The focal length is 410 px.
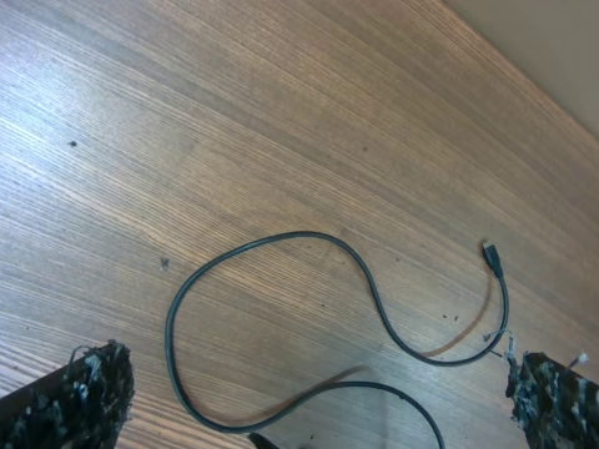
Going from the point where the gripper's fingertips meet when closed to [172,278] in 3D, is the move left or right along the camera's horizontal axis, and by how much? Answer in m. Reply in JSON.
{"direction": "left", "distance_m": 0.120}

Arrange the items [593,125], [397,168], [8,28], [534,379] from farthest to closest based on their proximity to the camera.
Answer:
[593,125]
[397,168]
[8,28]
[534,379]

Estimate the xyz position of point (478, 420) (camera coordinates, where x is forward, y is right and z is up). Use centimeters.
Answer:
(47.2, 21.7, -23.9)

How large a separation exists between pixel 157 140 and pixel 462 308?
373mm

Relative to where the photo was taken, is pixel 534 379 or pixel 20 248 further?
pixel 20 248

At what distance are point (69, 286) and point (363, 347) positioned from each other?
28.3 cm

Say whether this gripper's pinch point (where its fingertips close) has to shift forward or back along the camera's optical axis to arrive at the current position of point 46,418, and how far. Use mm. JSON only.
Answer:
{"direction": "back", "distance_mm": 23}

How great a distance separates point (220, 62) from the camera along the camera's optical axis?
1.254 ft

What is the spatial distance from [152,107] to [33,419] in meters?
0.339

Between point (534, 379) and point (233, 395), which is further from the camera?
point (233, 395)

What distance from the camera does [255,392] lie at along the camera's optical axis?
39.6cm

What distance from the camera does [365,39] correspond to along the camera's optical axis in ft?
1.385

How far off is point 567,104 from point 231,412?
54.1 centimetres

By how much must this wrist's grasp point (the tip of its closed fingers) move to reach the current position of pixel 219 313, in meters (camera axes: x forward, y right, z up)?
(0.291, -0.081, -0.050)

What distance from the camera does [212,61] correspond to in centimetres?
38.1

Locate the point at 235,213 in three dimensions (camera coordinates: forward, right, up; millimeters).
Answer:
(389, -60, 10)

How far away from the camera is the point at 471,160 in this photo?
46.2cm

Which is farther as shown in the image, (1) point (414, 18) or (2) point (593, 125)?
(2) point (593, 125)

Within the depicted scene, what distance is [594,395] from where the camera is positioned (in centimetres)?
6.8

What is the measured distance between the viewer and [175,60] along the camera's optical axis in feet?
1.220

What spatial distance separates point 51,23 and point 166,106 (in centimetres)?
10.6

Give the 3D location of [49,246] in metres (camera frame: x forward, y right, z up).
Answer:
(0.347, -0.205, -0.018)

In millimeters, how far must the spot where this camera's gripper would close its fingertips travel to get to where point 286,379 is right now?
333

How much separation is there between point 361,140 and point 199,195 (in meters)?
0.174

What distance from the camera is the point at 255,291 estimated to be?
395 millimetres

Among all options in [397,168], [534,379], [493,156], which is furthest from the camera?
[493,156]

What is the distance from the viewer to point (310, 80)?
40.6 centimetres
